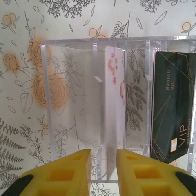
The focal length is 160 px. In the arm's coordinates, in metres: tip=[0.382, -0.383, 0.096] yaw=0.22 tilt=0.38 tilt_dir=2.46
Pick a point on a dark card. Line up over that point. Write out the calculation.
Dark card: pixel (173, 110)
Going straight down, the gripper lands at: (120, 120)
Gap right in the image ≈ 0.044 m
Gap up in the image ≈ 0.020 m
Image right, in the arm's axes = (cos(yaw), sin(yaw)) = (cos(0.22), sin(0.22)) = (0.976, 0.218)
Image up, in the arm's axes = (-sin(yaw), cos(yaw)) = (-0.218, 0.976)
Move = gap right · image right + gap up · image up = 0.044 · (0.976, 0.218) + 0.020 · (-0.218, 0.976) = (0.039, 0.029) m
New position = tip + move = (0.382, -0.383) + (0.039, 0.029) = (0.421, -0.354) m
Distance to move = √(0.039² + 0.029²) = 0.049 m
Lined up to begin with (within 0.02 m)? 0.049 ≥ 0.02, so no
